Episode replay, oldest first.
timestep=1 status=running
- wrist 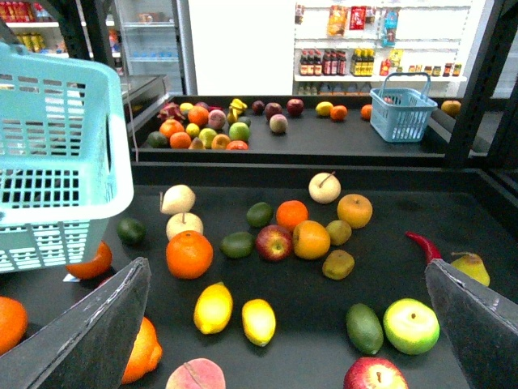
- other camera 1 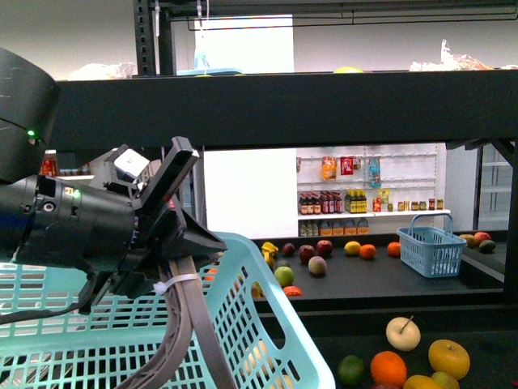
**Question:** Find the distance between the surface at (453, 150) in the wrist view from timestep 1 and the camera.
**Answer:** Roughly 964 mm.

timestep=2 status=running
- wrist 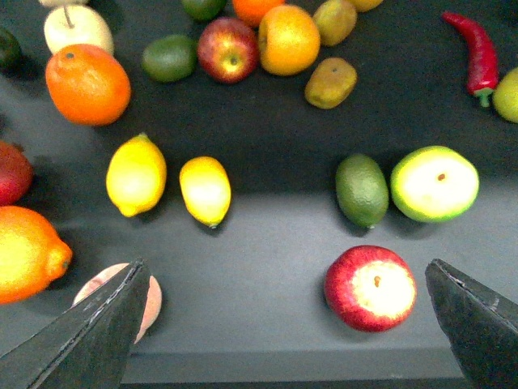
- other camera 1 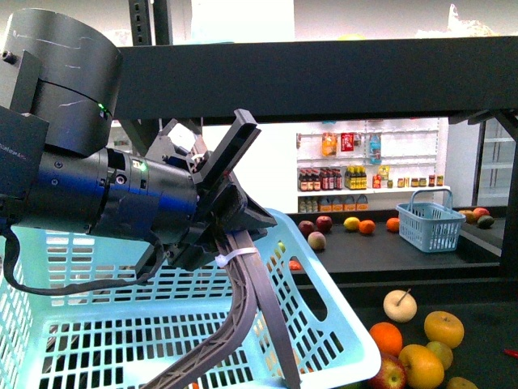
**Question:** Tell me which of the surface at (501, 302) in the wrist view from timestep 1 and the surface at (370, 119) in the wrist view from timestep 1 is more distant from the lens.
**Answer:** I'd go with the surface at (370, 119) in the wrist view from timestep 1.

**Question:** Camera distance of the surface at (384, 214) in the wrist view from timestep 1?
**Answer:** Around 853 mm.

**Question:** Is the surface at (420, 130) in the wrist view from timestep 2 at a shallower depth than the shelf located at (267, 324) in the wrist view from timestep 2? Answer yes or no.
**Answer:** No

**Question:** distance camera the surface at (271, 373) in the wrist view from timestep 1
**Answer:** Estimated at 495 mm.

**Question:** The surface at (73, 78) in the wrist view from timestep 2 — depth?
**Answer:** About 361 mm from the camera.

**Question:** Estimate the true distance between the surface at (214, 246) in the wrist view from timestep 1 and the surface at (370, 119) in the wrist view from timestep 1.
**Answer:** It's about 1158 mm.

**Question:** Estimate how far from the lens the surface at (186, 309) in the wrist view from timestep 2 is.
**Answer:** Around 341 mm.

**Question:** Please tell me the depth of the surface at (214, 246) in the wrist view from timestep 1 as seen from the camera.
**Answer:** Somewhere near 752 mm.

